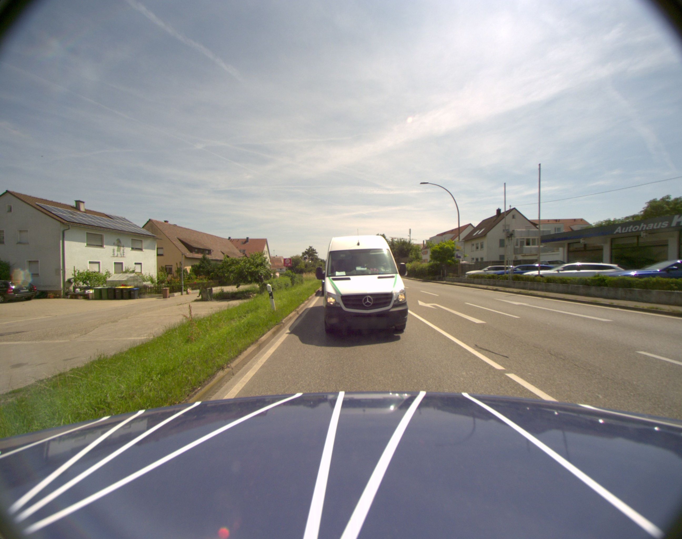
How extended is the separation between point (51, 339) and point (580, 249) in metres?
38.3

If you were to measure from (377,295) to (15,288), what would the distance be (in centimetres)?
2931

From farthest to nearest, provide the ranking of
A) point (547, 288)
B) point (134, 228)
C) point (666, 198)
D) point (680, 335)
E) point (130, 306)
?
point (666, 198)
point (134, 228)
point (130, 306)
point (547, 288)
point (680, 335)

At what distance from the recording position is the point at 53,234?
20848 mm

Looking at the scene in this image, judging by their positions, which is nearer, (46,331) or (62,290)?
(46,331)

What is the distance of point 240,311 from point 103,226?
24.9 metres

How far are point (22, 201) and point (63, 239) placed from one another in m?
4.68

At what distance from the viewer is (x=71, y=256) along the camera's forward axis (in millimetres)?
21608

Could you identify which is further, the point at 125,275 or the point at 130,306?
the point at 125,275

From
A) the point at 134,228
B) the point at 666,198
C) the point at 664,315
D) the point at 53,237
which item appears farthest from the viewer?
the point at 666,198

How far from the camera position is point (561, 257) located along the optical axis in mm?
24331

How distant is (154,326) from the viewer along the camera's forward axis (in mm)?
10006

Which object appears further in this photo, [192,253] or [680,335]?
[192,253]

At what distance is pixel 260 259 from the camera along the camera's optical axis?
20323 millimetres

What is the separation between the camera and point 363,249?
6.61 m

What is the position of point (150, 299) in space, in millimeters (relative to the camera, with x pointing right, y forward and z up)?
(-16972, 21188, -2376)

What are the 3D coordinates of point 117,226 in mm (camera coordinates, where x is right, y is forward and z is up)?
(-24925, 26584, 5040)

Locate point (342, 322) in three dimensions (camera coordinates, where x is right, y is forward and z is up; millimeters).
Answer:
(-5, 4938, -1033)

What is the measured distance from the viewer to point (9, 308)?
16.5 m

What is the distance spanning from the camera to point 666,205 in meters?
34.2

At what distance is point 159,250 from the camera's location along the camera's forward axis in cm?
3724

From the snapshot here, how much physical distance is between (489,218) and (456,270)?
31369 millimetres

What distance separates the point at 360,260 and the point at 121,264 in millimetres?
31687
